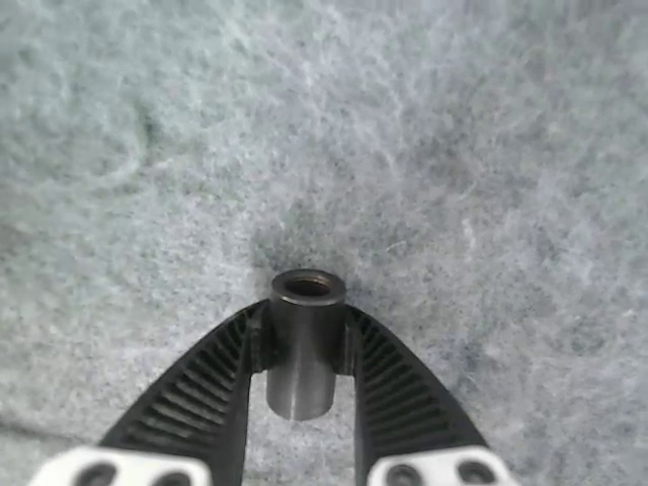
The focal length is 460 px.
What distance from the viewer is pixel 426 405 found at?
88 millimetres

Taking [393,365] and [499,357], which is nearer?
[393,365]

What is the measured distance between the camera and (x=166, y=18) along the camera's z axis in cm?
10.1

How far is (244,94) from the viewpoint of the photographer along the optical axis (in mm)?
106

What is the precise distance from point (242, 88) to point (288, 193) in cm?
2.6

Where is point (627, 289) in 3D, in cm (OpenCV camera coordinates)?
(7.5, 1.2, 11.8)

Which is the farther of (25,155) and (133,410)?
(25,155)

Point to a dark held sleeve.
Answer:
(302, 370)

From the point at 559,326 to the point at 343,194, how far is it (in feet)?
0.220

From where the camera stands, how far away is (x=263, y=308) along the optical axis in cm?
11.5

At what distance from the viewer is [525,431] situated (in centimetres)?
13.0

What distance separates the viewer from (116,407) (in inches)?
5.12

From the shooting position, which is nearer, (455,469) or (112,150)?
(455,469)

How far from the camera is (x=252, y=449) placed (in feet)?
0.439

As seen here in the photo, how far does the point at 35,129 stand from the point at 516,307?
0.126 meters

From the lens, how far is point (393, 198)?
4.43 inches

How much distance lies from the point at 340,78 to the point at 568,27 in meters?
0.051

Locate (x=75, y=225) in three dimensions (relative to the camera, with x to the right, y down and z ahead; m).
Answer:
(-0.065, -0.005, 0.114)
